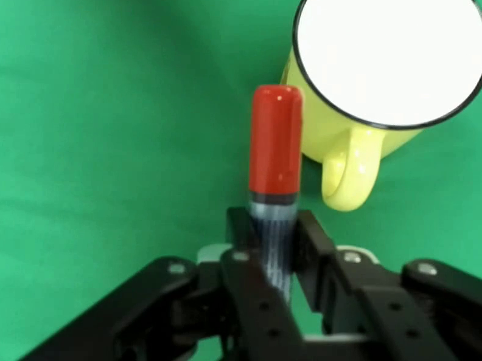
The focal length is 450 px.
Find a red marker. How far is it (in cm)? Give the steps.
Position in the image: (275, 133)
Edges: (249, 191), (296, 193)
Size in the image = √((296 - 249)² + (193 - 191)²) = 47 px
Real size ≈ 1.7 cm
Distance from the camera = focal length × real size / size in the image = 450 × 1.7 / 47 = 16.3 cm
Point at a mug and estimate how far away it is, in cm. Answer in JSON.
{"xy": [389, 57], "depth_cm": 21.4}
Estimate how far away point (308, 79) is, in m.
0.21
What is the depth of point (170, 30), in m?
0.32
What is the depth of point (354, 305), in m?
0.10
